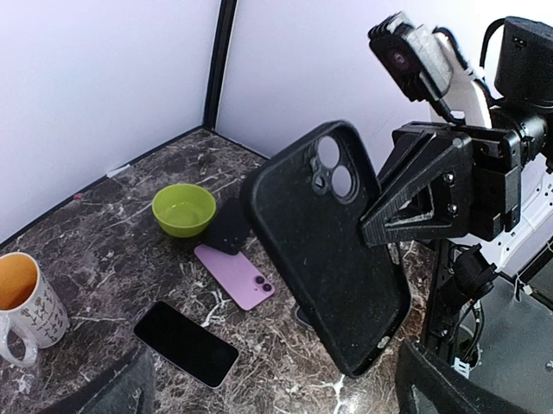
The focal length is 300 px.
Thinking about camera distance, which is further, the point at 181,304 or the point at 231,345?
the point at 181,304

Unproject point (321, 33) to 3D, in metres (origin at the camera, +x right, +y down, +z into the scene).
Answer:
(0.120, -0.400, 0.590)

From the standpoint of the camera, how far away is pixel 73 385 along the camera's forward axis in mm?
283

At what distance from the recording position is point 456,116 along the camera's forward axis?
6.57 inches

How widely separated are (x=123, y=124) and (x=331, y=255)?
611 mm

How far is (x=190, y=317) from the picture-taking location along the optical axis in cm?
40.9

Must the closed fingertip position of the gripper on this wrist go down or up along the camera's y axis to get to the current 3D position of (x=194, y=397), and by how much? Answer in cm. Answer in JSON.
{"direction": "down", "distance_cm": 19.2}

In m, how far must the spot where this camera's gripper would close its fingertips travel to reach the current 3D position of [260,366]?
0.331

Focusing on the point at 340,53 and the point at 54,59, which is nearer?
the point at 54,59

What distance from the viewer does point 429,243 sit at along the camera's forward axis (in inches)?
25.76

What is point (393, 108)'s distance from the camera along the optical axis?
0.599 meters

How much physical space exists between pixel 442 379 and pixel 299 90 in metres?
0.719

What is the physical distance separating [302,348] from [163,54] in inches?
25.92

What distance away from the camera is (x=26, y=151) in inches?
15.74

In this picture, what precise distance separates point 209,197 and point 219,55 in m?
0.443

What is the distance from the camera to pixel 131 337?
1.189ft

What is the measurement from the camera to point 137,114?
618 millimetres

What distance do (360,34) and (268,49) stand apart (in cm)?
24.0

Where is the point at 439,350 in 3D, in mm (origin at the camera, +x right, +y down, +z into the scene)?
(307, 257, 432)

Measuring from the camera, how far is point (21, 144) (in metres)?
0.384

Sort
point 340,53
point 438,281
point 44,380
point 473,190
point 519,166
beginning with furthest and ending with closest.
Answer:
point 340,53, point 438,281, point 44,380, point 473,190, point 519,166

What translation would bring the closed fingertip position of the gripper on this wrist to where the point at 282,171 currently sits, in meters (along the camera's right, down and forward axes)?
(0.003, -0.070, 0.035)

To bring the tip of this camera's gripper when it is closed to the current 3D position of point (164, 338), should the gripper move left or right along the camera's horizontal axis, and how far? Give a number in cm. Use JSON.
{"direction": "left", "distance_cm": 14.8}

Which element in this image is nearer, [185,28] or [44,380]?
[44,380]

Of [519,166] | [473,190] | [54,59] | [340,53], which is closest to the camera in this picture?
[519,166]

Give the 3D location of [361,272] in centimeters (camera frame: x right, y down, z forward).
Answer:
(5.4, 3.7, 16.4)

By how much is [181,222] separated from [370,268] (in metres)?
0.423
